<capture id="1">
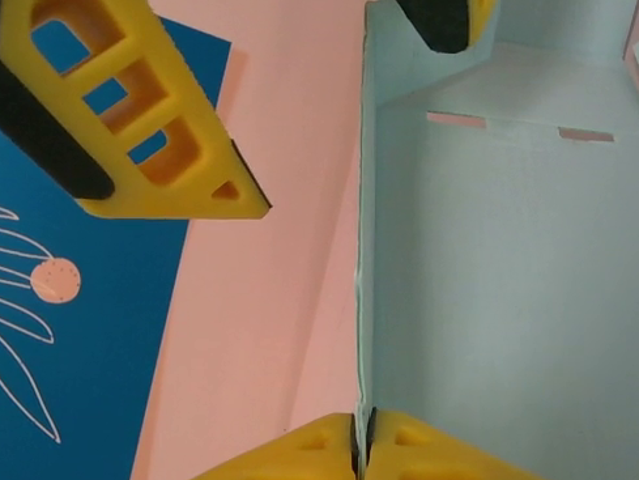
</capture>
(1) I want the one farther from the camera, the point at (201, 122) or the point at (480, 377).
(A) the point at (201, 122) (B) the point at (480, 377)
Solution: B
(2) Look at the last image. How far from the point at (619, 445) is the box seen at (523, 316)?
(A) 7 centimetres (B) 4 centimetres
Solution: B
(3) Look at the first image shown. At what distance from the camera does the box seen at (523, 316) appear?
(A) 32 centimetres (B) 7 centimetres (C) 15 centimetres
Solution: C
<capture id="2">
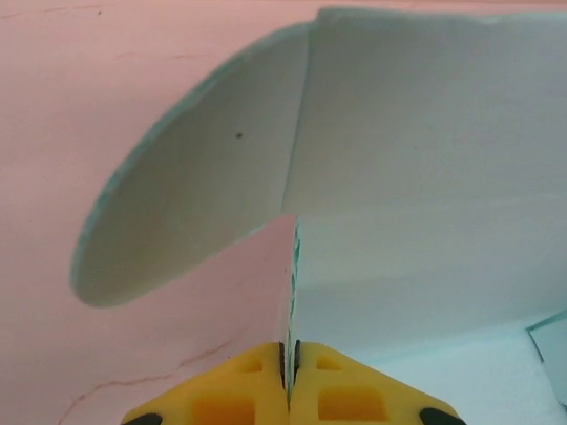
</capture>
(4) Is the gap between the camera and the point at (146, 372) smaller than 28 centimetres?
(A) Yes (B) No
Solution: A
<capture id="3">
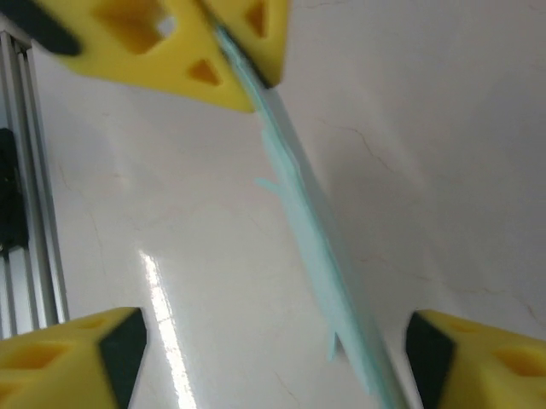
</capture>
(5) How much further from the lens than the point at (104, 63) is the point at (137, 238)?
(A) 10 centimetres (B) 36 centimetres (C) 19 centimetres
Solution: B
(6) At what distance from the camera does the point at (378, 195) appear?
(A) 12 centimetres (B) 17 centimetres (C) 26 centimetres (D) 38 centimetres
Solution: D
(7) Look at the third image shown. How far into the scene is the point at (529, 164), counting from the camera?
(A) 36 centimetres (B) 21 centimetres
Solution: A
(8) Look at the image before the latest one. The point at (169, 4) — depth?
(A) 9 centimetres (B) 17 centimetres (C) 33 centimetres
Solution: C
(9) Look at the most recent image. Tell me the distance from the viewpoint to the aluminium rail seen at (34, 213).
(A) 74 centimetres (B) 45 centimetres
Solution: B
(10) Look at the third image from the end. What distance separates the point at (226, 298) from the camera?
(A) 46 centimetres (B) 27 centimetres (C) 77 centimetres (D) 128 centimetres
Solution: A
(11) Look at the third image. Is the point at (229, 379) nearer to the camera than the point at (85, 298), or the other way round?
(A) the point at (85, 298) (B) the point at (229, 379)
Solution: B
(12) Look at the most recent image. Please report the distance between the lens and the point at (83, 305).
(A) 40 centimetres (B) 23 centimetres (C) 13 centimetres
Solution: A
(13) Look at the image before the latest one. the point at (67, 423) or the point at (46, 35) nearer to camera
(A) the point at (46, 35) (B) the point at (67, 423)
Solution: B
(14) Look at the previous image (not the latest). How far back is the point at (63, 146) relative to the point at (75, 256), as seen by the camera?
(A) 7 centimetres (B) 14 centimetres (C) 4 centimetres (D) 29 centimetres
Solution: C
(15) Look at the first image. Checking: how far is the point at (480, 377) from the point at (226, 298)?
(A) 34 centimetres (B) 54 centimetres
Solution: A
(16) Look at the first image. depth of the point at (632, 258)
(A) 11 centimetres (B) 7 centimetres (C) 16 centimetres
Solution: C
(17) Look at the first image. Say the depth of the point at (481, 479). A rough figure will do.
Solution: 7 centimetres
